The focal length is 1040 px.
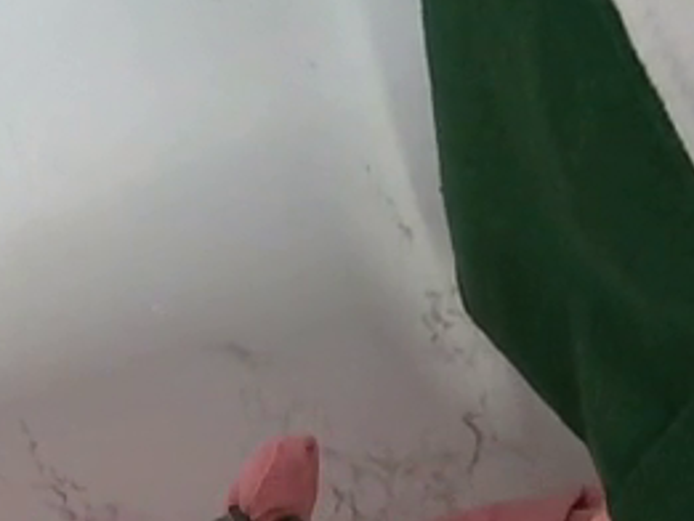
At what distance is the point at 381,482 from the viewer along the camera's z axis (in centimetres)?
24.8

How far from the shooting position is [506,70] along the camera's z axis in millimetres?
160

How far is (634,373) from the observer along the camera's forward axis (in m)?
0.15

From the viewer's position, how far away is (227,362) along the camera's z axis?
252 mm

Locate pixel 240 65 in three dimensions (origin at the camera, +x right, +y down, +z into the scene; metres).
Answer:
(-0.026, -0.046, 0.254)

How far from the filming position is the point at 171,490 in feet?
0.83

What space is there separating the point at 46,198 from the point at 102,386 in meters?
0.05

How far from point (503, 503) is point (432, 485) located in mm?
17

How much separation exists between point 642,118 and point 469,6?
36 mm

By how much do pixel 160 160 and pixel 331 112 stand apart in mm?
43

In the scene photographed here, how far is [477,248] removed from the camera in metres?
0.19

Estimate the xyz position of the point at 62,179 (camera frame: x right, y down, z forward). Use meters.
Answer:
(-0.070, -0.020, 0.257)

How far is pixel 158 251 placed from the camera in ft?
0.83

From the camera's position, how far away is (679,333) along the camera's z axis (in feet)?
0.47

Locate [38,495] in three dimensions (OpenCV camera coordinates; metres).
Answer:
(-0.079, 0.060, 0.256)

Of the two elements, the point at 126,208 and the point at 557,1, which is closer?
the point at 557,1

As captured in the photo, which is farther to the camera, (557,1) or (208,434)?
(208,434)

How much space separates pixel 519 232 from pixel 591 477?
92 mm

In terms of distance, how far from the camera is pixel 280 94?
25.3 cm

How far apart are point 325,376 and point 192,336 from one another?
0.112 feet
